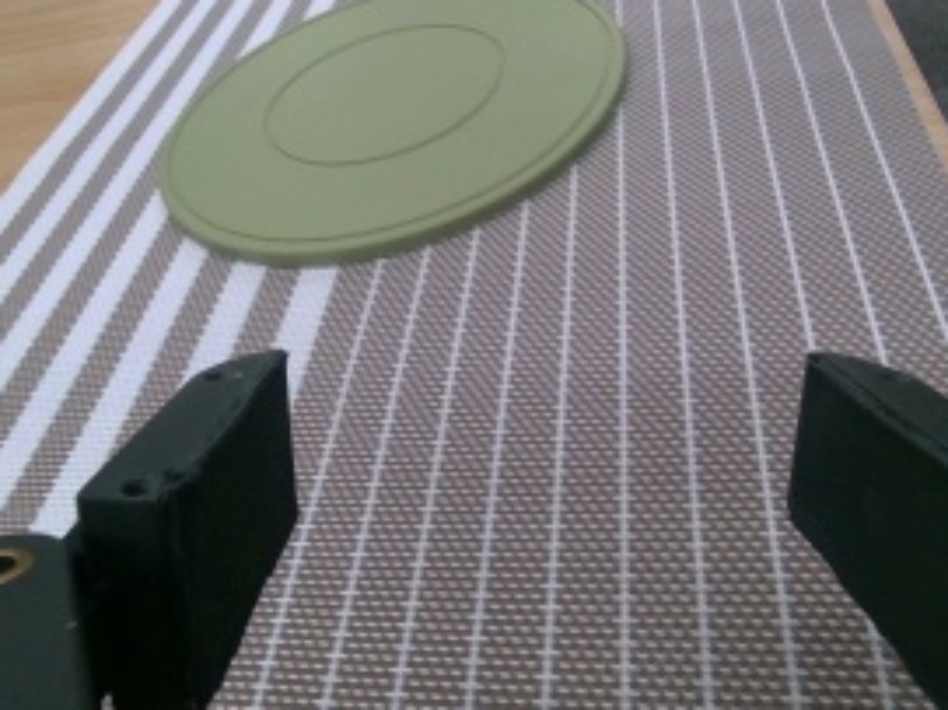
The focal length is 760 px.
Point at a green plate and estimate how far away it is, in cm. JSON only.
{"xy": [393, 120], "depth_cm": 24.3}
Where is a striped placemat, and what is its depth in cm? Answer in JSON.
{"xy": [550, 606], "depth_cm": 13.3}
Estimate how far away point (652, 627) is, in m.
0.127
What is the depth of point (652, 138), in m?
0.214
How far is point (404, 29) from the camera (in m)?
0.284
